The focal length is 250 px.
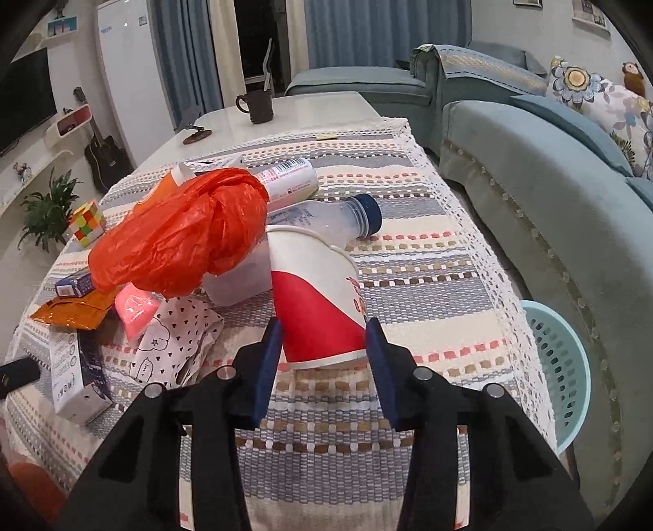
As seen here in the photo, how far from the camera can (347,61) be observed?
5.279 ft

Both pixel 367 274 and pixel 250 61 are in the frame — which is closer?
pixel 367 274

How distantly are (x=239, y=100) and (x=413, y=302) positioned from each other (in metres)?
0.713

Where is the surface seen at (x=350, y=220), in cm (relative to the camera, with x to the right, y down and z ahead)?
(2.1, -3.7, 20.8)

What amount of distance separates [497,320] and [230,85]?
7.883 ft

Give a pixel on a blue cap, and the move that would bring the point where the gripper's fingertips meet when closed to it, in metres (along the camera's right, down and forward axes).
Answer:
(369, 215), offset (0.036, -0.079, 0.082)

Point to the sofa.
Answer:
(551, 204)

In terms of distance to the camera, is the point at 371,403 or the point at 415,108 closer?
the point at 371,403

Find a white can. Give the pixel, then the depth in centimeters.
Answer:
(286, 180), 24.6 centimeters

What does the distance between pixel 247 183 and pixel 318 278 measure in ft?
0.276

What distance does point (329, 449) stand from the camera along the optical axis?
12.1 centimetres

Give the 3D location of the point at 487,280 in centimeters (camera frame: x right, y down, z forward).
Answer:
(14.6, 1.3, 19.3)

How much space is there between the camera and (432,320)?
6.89 inches

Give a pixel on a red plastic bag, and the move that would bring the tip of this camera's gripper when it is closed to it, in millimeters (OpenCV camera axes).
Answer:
(184, 241), offset (-70, -48, -21)

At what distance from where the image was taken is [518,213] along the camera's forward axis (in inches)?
22.82

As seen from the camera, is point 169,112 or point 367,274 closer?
point 367,274

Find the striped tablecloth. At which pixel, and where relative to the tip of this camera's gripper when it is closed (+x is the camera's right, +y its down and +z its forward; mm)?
(429, 286), offset (84, -19, 67)

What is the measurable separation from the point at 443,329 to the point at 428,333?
13 millimetres

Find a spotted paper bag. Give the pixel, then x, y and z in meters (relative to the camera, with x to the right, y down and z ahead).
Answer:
[176, 347], at (-0.111, 0.061, 0.155)

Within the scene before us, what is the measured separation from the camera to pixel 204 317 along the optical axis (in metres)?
0.176

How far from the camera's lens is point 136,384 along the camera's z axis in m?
0.147

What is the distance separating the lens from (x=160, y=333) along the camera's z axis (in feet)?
0.518

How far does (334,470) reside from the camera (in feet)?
0.364
